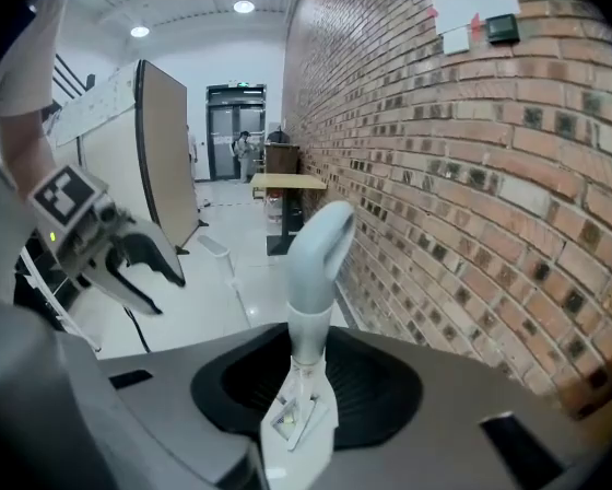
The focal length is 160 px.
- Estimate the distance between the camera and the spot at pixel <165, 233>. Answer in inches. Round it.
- 51 inches.
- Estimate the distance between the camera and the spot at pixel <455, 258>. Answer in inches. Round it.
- 15 inches.
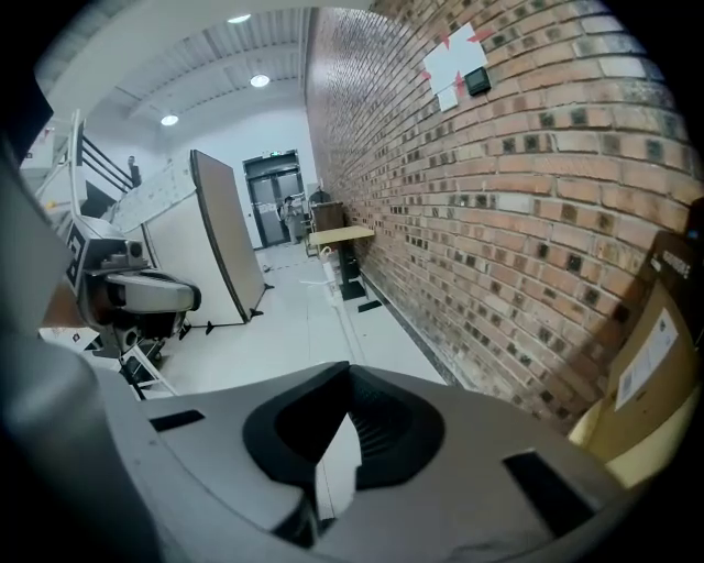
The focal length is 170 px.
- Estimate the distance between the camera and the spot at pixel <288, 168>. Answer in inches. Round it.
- 178 inches.
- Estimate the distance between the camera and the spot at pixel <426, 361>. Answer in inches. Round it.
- 39 inches.
